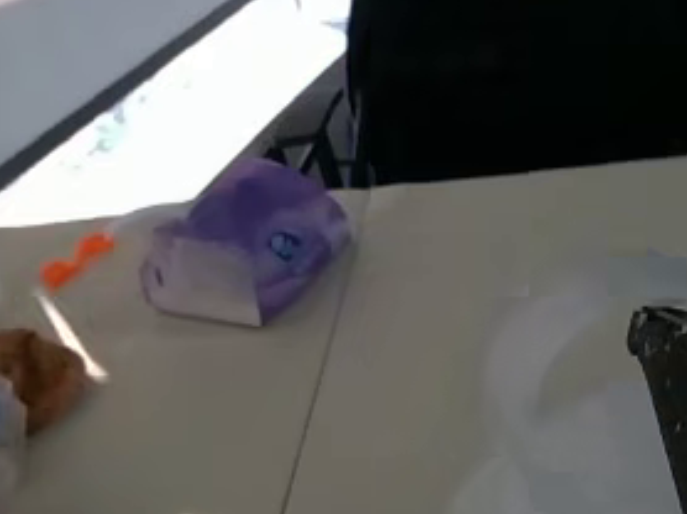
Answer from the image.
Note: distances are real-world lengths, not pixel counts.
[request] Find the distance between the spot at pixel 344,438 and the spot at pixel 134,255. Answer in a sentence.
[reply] I get 28.4 centimetres.
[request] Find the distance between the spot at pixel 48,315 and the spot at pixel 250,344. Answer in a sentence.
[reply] I get 17.0 centimetres.
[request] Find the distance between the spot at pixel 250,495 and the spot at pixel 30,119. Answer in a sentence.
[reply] I get 85.9 centimetres.
